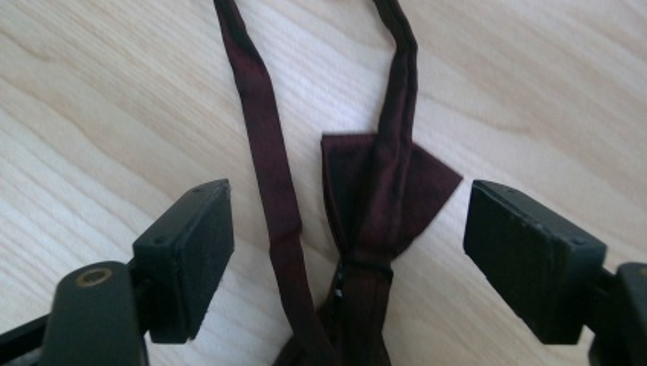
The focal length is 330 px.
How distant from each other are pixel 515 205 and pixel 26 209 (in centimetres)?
18.3

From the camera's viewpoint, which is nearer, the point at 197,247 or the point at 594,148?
the point at 197,247

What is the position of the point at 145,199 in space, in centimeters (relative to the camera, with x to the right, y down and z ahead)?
(-7.6, 0.7, 14.1)

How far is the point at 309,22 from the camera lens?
14.1cm

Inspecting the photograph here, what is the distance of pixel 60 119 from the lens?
0.456 feet

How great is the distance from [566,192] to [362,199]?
0.096 metres

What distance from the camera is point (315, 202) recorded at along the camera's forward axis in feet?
0.471

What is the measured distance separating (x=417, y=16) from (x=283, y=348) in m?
0.156

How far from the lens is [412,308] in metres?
0.146

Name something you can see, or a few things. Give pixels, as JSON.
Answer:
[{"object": "dark maroon bow tie", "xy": [382, 206]}]

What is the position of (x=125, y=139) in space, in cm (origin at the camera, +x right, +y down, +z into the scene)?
(-8.4, -1.8, 14.0)

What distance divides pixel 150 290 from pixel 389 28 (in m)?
0.132

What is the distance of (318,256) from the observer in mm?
144

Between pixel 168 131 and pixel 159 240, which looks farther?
pixel 168 131

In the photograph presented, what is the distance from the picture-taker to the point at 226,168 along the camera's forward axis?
5.58 inches

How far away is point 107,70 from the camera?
0.456ft

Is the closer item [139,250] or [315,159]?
[139,250]

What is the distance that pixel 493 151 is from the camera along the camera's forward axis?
14.5cm
